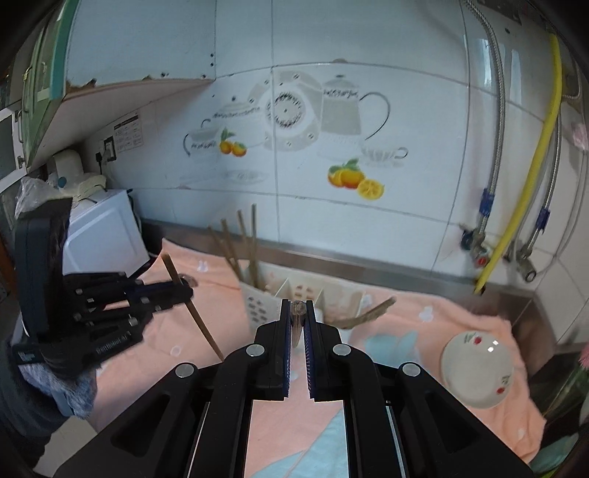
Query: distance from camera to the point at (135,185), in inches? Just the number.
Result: 22.7
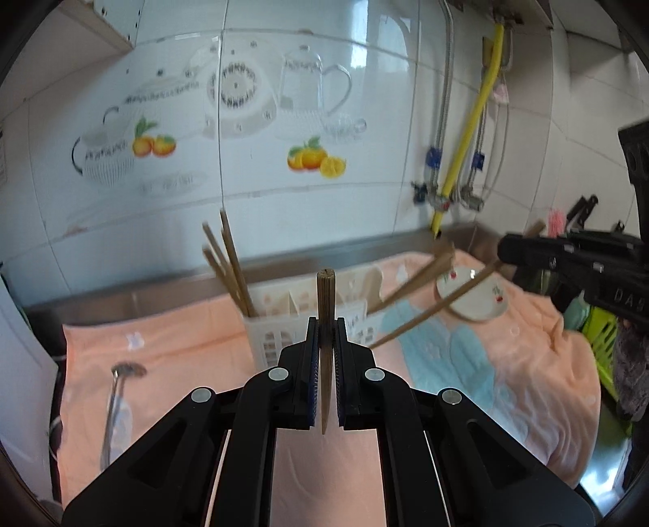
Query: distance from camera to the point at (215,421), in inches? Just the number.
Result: 2.4
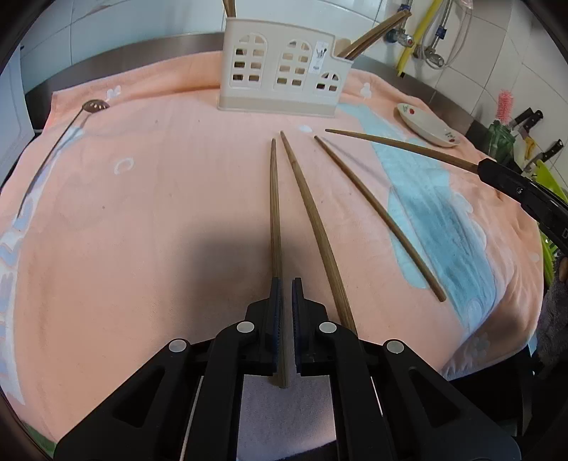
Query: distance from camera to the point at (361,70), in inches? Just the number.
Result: 15.3
